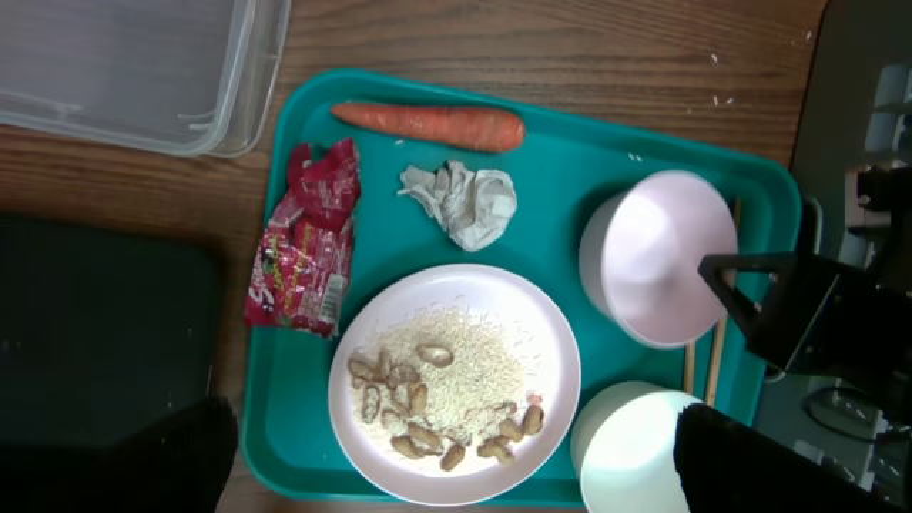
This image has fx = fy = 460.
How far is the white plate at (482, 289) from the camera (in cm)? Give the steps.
Physical size ≈ 18.7 cm
Edges: (329, 385), (579, 385)
Size in pixels = 579 − 329 = 250 px
Depth = focal length × physical size / size in pixels = 460 × 18.7 / 250 = 34.4 cm
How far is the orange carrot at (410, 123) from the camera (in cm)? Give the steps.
Physical size ≈ 12.0 cm
Edges: (343, 119), (525, 132)
Size in pixels = √((525 − 343)² + (132 − 119)²) = 182 px
Depth = focal length × physical size / size in pixels = 460 × 12.0 / 182 = 30.3 cm
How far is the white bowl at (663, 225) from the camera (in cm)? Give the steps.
Physical size ≈ 11.2 cm
Edges: (595, 302), (733, 222)
Size in pixels = √((733 − 595)² + (302 − 222)²) = 160 px
Depth = focal length × physical size / size in pixels = 460 × 11.2 / 160 = 32.2 cm
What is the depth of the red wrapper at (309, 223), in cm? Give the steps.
Physical size ≈ 11.1 cm
Edges: (291, 327), (321, 160)
Size in pixels = √((321 − 291)² + (327 − 160)²) = 170 px
Depth = focal length × physical size / size in pixels = 460 × 11.1 / 170 = 30.0 cm
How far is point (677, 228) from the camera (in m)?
0.350
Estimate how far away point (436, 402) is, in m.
0.335
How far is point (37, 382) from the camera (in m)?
0.296
